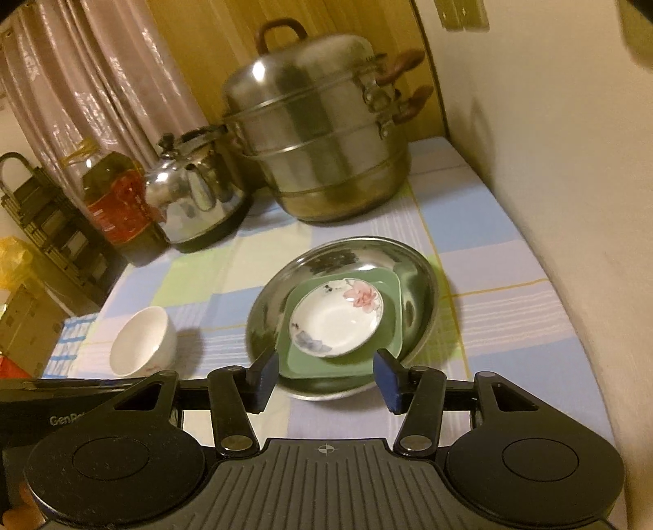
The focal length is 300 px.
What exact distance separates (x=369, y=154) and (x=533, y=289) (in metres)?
0.275

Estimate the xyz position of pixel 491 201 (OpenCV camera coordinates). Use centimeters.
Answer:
(24.3, -11.8, 38.7)

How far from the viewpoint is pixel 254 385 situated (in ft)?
0.309

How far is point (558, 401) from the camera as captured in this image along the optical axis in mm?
186

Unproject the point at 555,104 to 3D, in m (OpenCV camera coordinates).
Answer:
(0.195, -0.150, 0.168)

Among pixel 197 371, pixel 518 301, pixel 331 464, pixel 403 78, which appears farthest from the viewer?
pixel 403 78

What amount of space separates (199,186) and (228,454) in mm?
520

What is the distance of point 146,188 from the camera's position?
54.3cm

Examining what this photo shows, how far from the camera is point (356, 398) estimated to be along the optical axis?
0.876 feet

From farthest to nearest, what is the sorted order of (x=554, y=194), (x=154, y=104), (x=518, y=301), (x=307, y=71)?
(x=154, y=104) → (x=307, y=71) → (x=518, y=301) → (x=554, y=194)

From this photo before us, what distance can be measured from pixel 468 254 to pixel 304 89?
287 millimetres

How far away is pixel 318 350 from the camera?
0.304 metres

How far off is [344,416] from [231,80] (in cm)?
45.4

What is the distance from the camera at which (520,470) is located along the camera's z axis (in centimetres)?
4.2

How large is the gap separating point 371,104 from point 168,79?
1.445m

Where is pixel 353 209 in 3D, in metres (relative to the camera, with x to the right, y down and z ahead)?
(0.042, -0.109, 0.450)

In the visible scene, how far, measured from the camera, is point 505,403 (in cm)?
7.3

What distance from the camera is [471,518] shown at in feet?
0.112

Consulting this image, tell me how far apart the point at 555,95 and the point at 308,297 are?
33.3cm

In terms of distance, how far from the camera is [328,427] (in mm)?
256

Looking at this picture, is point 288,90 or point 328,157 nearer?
point 288,90

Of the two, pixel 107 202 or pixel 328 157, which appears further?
pixel 107 202
